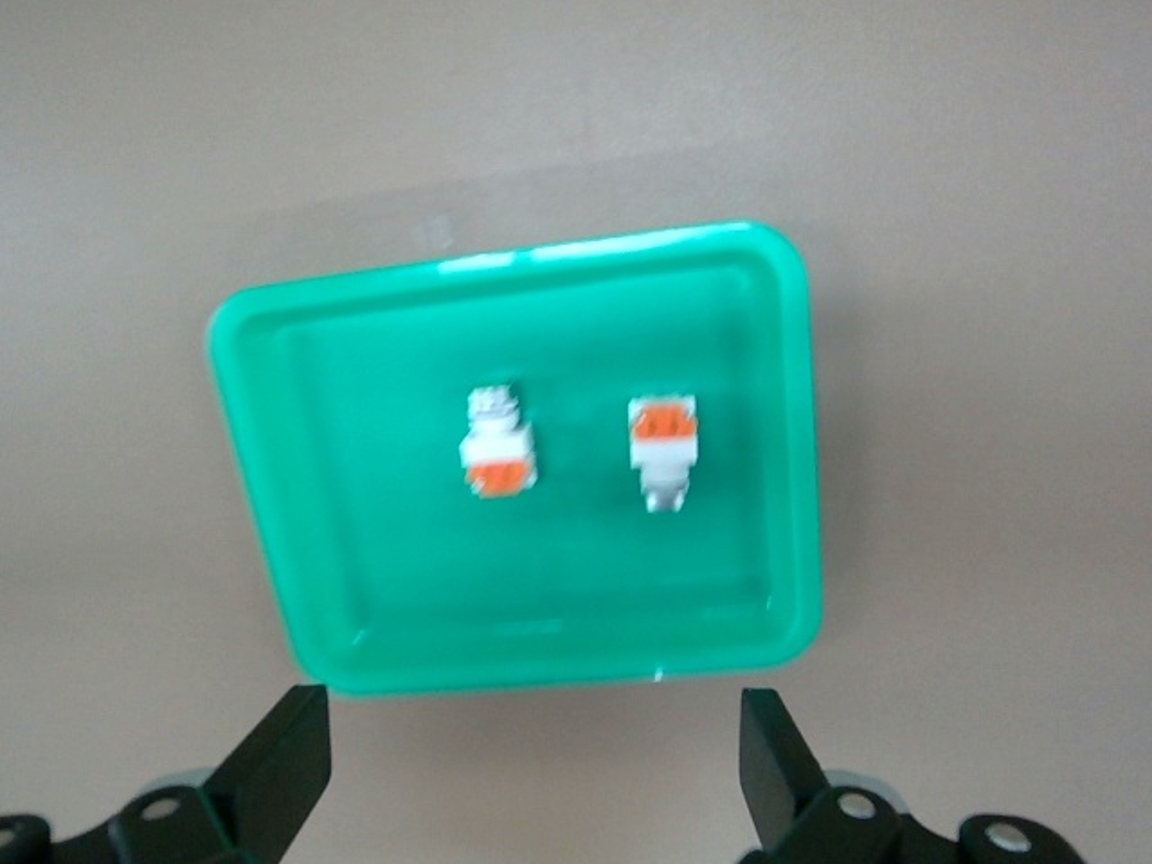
Give your best guess for how wide the tray at <360, 560> is. Tell me briefly.
=> 0.331 m, roughly.
